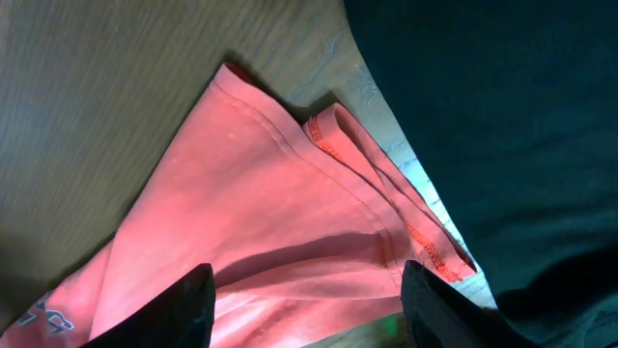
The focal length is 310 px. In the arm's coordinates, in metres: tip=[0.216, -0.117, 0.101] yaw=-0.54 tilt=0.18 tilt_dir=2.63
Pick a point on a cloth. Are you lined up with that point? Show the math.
Cloth: at (280, 201)
Spot straight below the gripper: (338, 156)
Offset right in the picture ~ -0.040 m
Offset up in the picture ~ -0.039 m
Picture right, in the arm's axes = (cos(yaw), sin(yaw)) = (cos(-0.54), sin(-0.54)) = (0.858, -0.514)
Picture up, in the arm's axes = (-sin(yaw), cos(yaw)) = (0.514, 0.858)
Move = offset right * picture right + offset up * picture up = -0.040 * (0.858, -0.514) + (-0.039) * (0.514, 0.858) = (-0.054, -0.013) m
New position = tip + move = (0.216, -0.117) + (-0.054, -0.013) = (0.162, -0.130) m
Length of the move = sqrt((-0.054)**2 + (-0.013)**2) = 0.056 m
Lined up (within 0.02 m)? 0.056 >= 0.02, so no
